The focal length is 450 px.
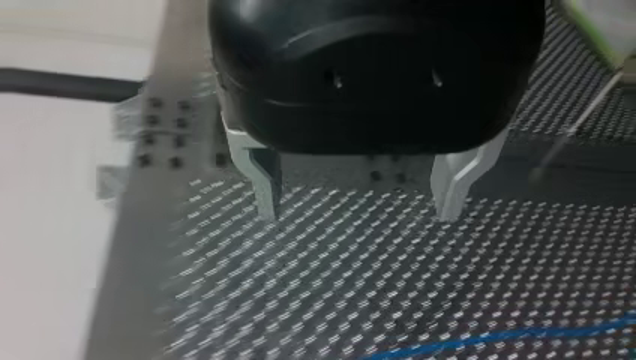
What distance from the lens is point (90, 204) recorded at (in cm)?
42.0

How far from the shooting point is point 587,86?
2.561 ft

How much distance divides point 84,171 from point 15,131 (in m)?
0.094

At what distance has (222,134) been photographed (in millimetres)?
494

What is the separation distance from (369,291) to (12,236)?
0.307m

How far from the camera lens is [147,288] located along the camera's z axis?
0.362 m

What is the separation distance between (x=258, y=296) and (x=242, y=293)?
1.4 cm

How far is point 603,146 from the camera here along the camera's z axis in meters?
0.667

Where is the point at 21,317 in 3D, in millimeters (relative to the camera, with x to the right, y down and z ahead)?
(-219, 90, 332)

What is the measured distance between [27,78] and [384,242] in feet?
1.468

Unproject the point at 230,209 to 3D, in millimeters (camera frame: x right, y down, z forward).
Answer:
(-88, 14, 433)

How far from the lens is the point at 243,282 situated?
0.385 m

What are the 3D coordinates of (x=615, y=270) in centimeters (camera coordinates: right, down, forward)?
(32.1, 8.4, 50.1)

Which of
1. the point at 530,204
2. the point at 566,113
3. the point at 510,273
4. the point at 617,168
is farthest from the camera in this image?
the point at 566,113

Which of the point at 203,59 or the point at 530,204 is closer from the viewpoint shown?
the point at 530,204

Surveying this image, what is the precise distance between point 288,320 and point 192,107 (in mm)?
273

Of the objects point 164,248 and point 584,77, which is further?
point 584,77

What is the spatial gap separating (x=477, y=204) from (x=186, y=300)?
1.090ft

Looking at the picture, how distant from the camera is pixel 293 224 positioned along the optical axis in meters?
0.439

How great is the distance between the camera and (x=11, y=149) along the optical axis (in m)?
0.448

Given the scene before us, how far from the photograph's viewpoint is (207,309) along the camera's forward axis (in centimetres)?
36.2

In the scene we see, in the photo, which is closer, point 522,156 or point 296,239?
point 296,239

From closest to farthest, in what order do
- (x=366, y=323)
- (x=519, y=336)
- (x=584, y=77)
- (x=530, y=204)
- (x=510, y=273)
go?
(x=366, y=323), (x=519, y=336), (x=510, y=273), (x=530, y=204), (x=584, y=77)
